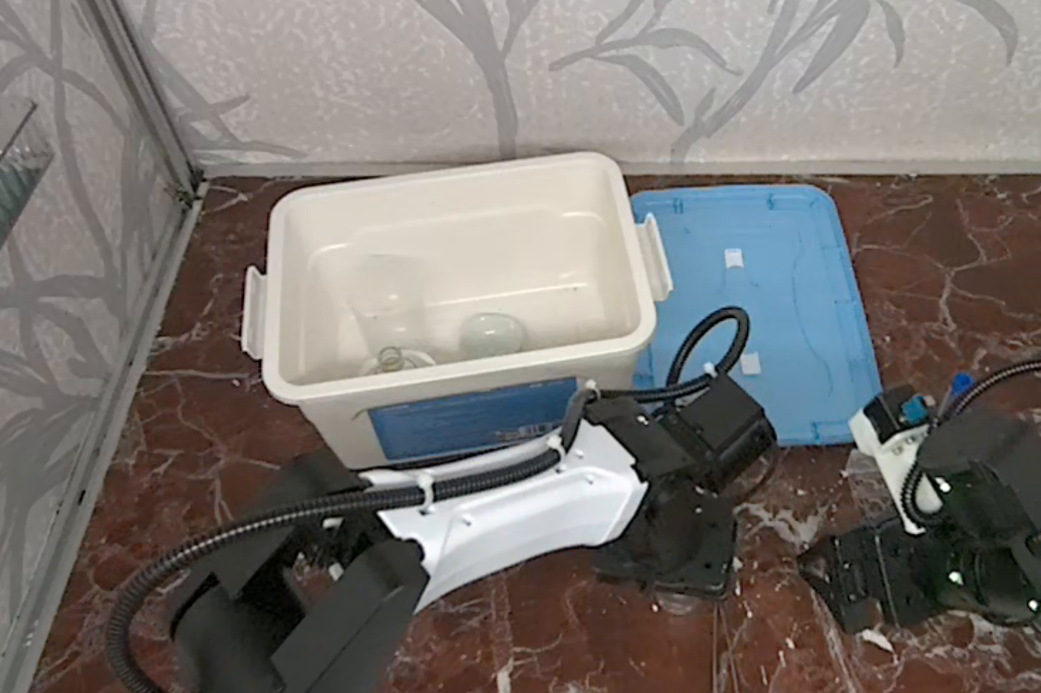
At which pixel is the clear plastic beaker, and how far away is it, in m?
(382, 297), 1.018 m
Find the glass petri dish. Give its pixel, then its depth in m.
(493, 334), 1.069 m
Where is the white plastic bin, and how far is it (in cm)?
(443, 310), 112.7 cm
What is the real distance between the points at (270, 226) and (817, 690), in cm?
62.7
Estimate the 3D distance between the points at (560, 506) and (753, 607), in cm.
39.0
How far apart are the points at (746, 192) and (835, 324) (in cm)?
20.9
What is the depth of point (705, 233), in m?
1.18
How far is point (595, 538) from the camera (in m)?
0.62
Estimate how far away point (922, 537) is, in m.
0.68
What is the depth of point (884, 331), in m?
1.10
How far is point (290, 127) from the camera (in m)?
1.23
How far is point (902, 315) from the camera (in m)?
1.11
